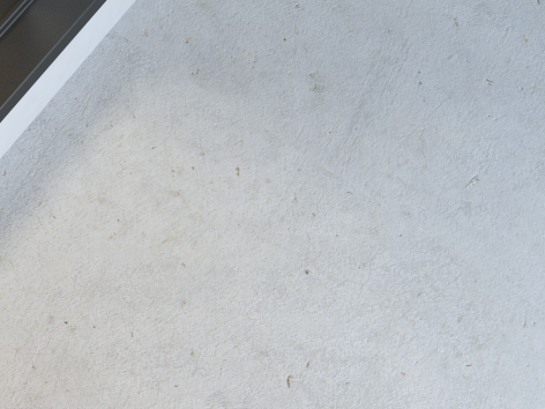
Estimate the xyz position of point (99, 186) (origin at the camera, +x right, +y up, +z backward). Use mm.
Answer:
(-291, 29, -1781)

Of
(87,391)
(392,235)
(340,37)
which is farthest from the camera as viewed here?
(340,37)

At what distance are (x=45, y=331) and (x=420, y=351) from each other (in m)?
0.62

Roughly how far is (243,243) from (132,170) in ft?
0.75

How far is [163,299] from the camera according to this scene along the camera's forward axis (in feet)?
5.66

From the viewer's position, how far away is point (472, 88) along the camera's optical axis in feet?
6.30

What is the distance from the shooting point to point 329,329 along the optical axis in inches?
68.2

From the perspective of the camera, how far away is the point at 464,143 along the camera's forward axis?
188cm

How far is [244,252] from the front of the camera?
1766 mm

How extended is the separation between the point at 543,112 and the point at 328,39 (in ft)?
1.41

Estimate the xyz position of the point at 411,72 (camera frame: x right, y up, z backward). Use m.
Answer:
(0.26, 0.25, -1.92)

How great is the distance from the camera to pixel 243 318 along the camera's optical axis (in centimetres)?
173

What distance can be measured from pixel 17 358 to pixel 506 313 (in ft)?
2.71

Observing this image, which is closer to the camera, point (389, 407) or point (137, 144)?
point (389, 407)

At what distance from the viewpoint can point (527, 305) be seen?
1782 mm

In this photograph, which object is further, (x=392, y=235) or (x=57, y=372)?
(x=392, y=235)

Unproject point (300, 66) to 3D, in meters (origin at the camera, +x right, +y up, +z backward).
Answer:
(0.05, 0.25, -1.90)

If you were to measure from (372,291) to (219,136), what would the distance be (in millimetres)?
385

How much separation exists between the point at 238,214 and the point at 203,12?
40cm

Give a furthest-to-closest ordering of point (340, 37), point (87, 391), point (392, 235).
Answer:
point (340, 37) → point (392, 235) → point (87, 391)

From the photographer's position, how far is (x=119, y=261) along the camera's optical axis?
5.71 feet

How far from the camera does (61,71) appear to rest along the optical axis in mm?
1795

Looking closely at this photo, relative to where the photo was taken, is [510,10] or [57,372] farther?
[510,10]
